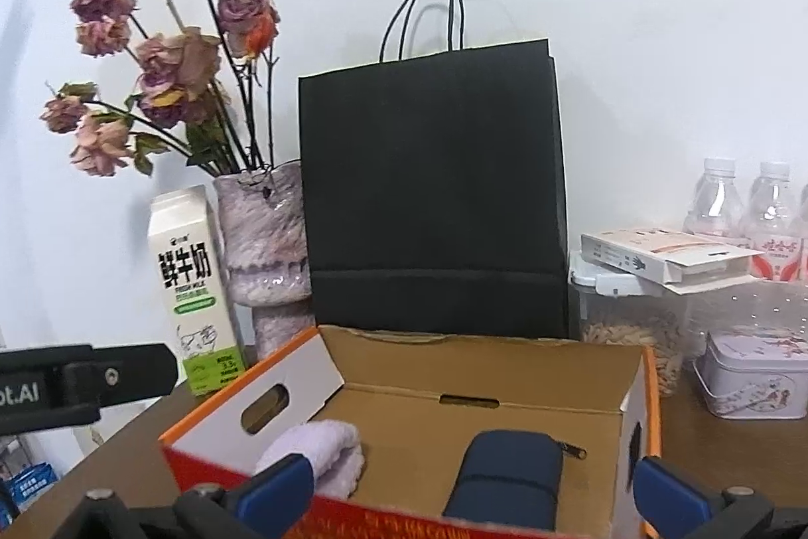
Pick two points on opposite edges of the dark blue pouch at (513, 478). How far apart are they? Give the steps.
Physical size ≈ 6.9 cm
Endpoints: (459, 470), (559, 485)
Apparent size = sqrt((559 - 459)^2 + (485 - 470)^2) = 101 px
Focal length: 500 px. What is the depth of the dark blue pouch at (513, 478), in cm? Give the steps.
Distance from the camera = focal length * physical size / apparent size = 500 * 6.9 / 101 = 34.2 cm
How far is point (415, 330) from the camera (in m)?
0.47
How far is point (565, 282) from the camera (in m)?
0.42
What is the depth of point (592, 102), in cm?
45.4
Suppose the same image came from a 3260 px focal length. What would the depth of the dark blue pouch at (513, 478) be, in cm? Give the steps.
Distance from the camera = focal length * physical size / apparent size = 3260 * 6.9 / 101 = 222.7 cm
